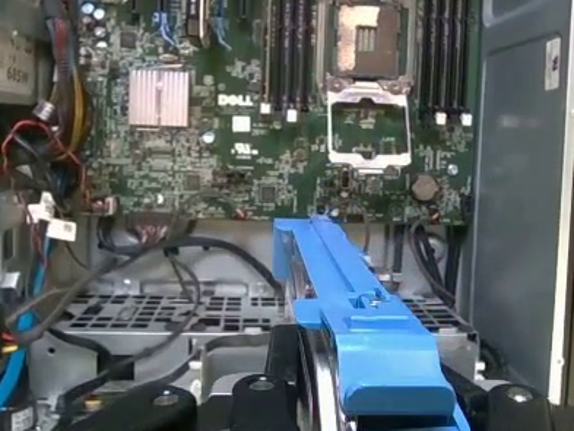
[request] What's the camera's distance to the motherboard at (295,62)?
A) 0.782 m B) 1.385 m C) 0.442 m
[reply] C
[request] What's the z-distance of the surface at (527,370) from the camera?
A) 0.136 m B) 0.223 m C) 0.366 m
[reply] C
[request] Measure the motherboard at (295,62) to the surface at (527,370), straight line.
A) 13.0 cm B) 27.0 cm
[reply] B
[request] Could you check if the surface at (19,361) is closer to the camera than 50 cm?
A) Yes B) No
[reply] A
